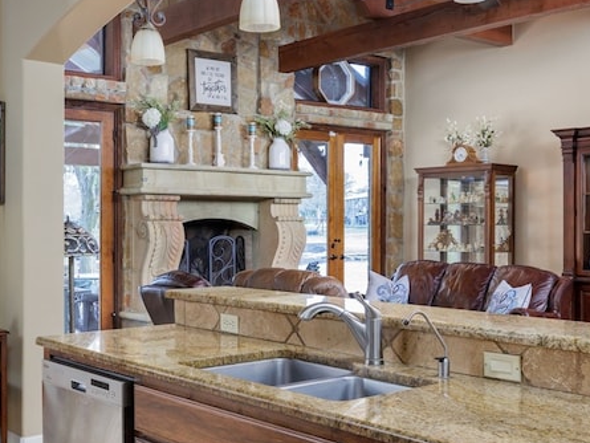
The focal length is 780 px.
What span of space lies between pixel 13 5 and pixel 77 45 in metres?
0.49

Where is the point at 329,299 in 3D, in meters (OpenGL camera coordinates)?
(0.13, -0.29, -2.89)

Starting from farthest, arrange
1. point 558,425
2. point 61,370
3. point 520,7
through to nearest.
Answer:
point 520,7, point 61,370, point 558,425

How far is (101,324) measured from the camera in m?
6.42

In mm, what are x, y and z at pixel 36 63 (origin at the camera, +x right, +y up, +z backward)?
(-1475, 904, -4416)

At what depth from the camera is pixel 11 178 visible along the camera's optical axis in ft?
14.7

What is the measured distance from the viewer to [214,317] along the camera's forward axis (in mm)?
3167

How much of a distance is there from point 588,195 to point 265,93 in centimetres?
302

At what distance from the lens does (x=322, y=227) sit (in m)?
7.98

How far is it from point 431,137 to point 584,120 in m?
1.68

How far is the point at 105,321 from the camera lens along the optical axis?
6429mm

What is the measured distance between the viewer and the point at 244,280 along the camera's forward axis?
499 centimetres

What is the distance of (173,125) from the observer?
22.2 feet

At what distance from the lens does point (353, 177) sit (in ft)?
27.3

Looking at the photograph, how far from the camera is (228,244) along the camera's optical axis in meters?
7.37

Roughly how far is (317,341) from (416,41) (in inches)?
181

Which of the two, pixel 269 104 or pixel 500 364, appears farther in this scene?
pixel 269 104

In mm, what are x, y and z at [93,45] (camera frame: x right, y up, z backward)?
(-1676, 1461, -6462)

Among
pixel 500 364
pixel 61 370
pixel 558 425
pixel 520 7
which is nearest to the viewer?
pixel 558 425

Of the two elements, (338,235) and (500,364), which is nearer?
(500,364)

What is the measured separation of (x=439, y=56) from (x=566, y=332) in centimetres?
681

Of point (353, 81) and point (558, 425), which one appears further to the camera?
point (353, 81)

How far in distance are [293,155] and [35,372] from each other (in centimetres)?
394
